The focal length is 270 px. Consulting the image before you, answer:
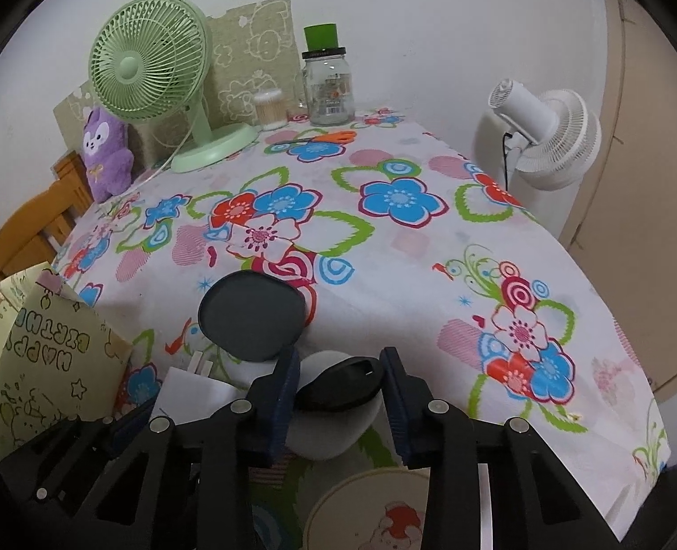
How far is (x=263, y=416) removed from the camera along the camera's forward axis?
7.2 centimetres

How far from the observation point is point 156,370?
149mm

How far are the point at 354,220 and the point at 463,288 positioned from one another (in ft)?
0.345

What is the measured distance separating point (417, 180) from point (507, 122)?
1.464 ft

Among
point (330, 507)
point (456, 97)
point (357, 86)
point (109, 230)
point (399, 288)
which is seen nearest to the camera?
point (330, 507)

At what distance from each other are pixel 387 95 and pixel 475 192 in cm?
42.1

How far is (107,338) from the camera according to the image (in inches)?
5.32

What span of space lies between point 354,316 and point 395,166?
0.203m

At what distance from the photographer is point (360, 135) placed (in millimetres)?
370

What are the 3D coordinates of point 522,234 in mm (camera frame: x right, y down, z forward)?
(158, -36, 196)

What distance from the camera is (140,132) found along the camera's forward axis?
16.81 inches

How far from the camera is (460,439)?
0.059 metres

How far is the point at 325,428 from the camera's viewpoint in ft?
0.336

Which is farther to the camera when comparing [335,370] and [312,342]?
[312,342]

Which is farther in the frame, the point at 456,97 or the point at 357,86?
the point at 456,97

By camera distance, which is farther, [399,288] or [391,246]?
[391,246]

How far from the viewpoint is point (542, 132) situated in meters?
0.418

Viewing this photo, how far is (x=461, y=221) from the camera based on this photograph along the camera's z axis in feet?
0.700

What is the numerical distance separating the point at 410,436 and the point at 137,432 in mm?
132

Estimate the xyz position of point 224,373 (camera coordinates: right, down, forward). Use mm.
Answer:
(-68, 58, 146)

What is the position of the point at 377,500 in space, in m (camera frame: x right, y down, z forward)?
(0.017, 0.096, 0.086)

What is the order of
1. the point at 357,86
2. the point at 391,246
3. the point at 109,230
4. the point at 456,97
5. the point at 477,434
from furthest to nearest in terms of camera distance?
the point at 456,97
the point at 357,86
the point at 109,230
the point at 391,246
the point at 477,434

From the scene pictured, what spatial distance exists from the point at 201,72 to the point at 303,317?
0.362m
